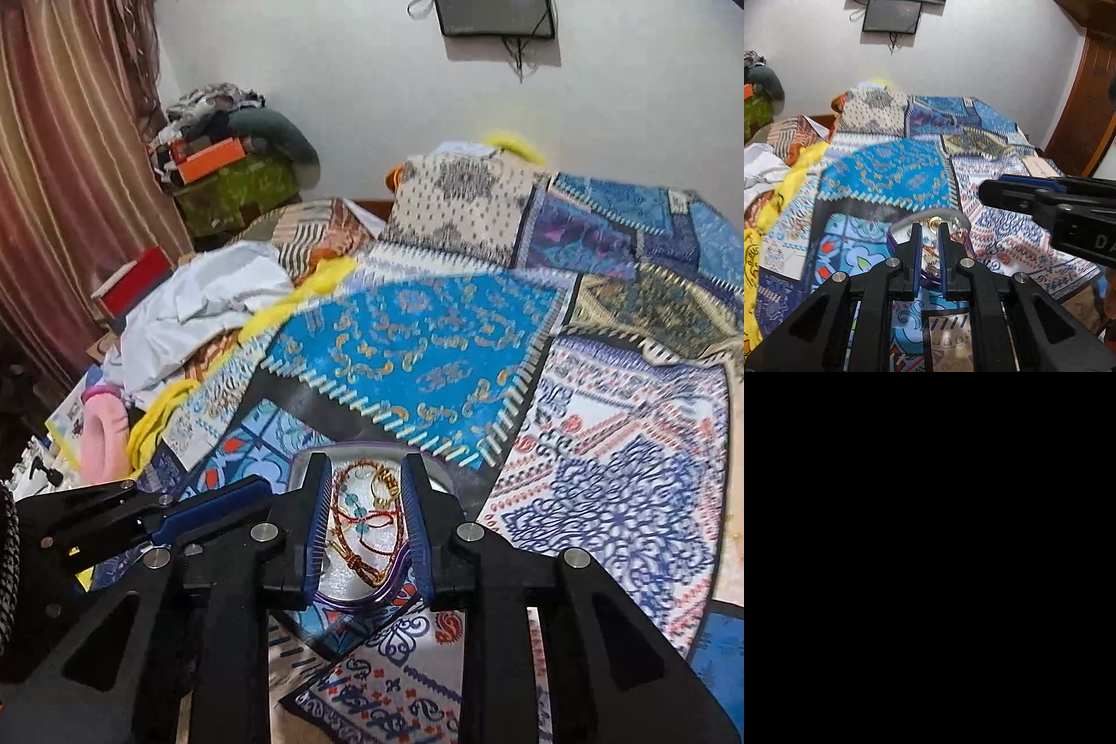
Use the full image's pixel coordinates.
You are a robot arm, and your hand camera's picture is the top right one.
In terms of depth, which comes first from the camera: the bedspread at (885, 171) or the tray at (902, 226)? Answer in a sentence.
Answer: Looking at the bedspread at (885, 171) and the tray at (902, 226), what sits nearer the lens is the tray.
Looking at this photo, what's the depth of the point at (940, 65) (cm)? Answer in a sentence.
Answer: Along the camera's viewing axis, the point at (940, 65) is 119.4 centimeters out.
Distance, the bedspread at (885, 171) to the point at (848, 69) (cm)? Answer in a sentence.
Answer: The bedspread at (885, 171) and the point at (848, 69) are 129.3 centimeters apart.
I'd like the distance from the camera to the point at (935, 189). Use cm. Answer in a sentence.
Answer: From the viewpoint of this photo, the point at (935, 189) is 29.0 centimeters away.
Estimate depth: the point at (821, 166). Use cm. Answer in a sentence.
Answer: From the look of it, the point at (821, 166) is 35.6 centimeters from the camera.
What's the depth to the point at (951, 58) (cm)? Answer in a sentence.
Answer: The distance from the camera to the point at (951, 58) is 115.6 centimeters.
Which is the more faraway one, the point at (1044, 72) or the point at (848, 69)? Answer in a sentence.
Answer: Seen from the camera, of the point at (1044, 72) and the point at (848, 69) the further one is the point at (1044, 72).
